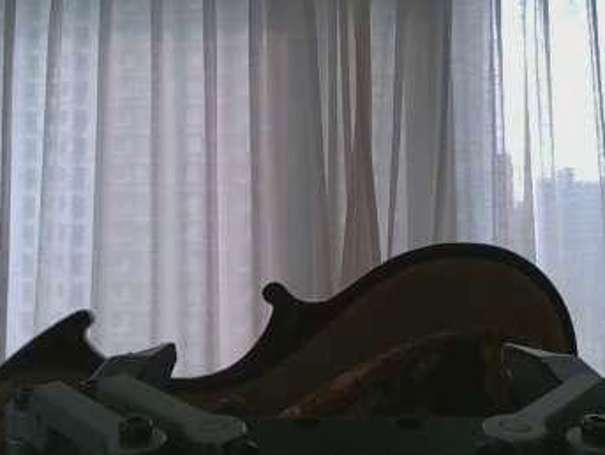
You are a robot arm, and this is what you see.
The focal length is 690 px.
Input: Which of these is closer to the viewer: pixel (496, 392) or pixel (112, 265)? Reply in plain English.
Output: It's pixel (496, 392).
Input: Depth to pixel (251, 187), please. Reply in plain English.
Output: 2.52 m from the camera.
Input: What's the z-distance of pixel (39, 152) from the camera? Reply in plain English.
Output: Maybe 2.58 m.
